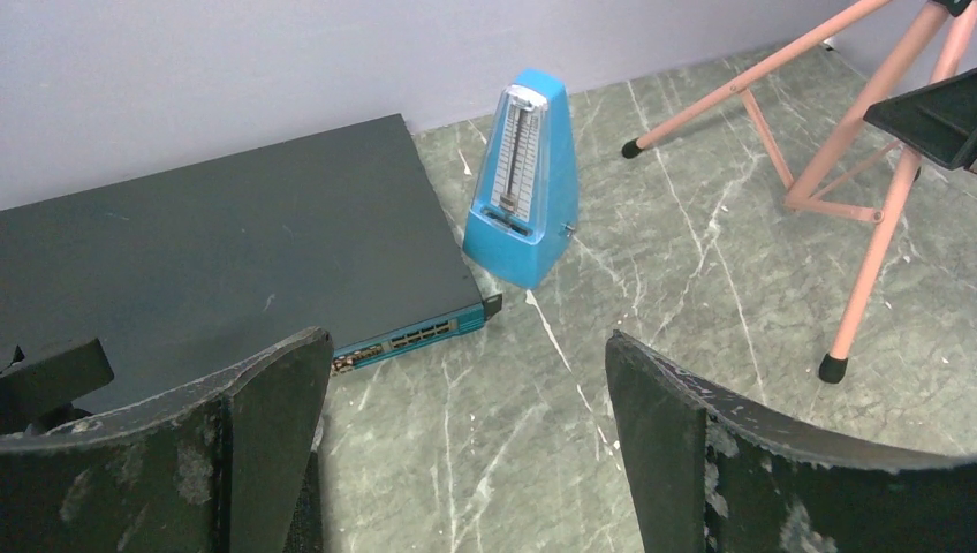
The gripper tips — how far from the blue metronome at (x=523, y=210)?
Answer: 32.8cm.
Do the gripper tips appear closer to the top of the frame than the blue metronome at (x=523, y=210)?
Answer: No.
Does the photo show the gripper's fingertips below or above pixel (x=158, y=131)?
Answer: Below.
